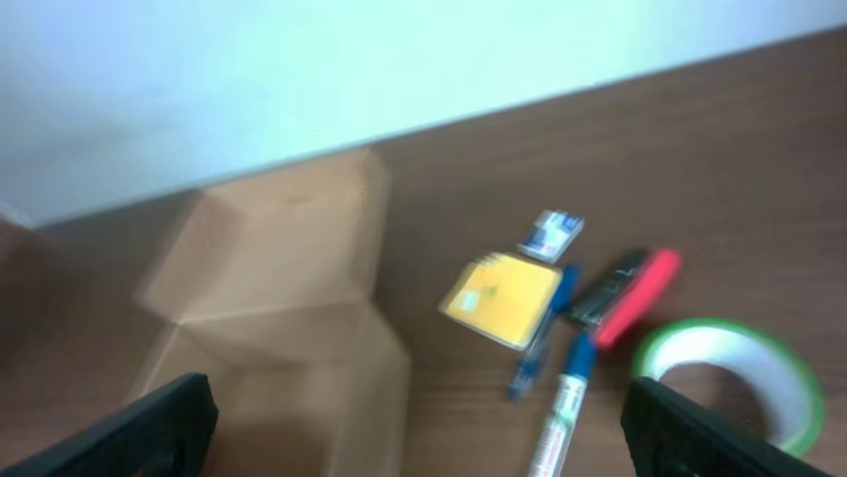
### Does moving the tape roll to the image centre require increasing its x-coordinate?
No

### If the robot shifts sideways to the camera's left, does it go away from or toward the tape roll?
Away from

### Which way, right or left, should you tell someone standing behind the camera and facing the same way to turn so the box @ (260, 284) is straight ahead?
Left

